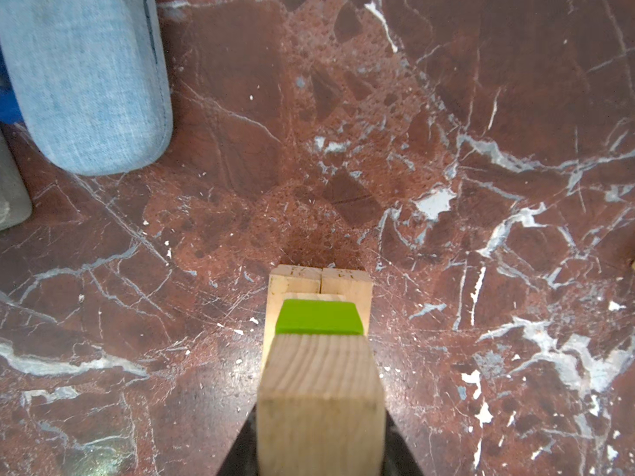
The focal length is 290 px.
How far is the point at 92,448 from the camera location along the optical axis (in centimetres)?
17.9

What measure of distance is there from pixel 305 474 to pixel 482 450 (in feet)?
0.561

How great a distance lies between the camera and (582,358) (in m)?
0.172

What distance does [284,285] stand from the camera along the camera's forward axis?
0.455 feet

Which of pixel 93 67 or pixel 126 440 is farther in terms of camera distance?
pixel 126 440

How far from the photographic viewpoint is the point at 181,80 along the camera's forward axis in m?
0.158

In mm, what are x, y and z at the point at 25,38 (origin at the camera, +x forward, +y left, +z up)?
(122, 120, 77)

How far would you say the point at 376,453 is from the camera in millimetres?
65

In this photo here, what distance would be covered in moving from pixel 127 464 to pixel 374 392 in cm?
20.3

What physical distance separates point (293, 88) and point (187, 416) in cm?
19.1

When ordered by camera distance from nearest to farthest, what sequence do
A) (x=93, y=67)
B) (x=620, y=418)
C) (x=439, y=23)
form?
1. (x=93, y=67)
2. (x=439, y=23)
3. (x=620, y=418)

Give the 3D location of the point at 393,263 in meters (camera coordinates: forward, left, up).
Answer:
(0.167, -0.043, -0.014)

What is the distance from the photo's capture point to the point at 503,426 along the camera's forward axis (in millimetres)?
176

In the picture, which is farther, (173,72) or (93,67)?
(173,72)

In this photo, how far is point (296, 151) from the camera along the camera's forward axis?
16.2 centimetres

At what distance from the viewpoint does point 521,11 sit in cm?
15.5

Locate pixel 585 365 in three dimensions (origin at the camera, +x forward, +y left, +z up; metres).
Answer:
(0.173, -0.159, -0.071)

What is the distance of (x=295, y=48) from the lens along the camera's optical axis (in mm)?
157

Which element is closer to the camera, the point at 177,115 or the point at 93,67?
the point at 93,67

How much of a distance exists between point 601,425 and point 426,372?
0.113 meters

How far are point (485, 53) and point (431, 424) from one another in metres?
0.199

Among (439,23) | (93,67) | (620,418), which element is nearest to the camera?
(93,67)

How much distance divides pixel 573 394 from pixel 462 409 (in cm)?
6.7
